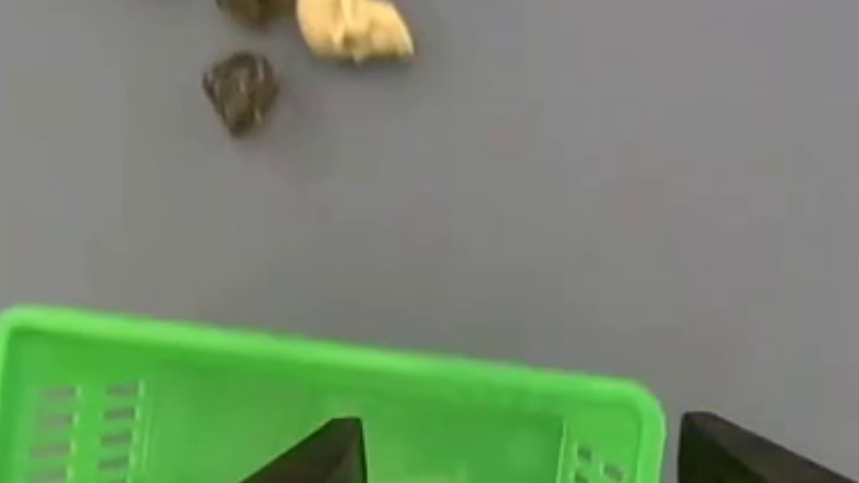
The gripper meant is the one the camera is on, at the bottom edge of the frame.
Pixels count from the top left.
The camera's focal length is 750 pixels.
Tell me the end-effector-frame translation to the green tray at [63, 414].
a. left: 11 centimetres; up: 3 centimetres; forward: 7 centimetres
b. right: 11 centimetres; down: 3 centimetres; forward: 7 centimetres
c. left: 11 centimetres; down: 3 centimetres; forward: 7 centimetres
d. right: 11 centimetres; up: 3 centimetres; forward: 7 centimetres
c
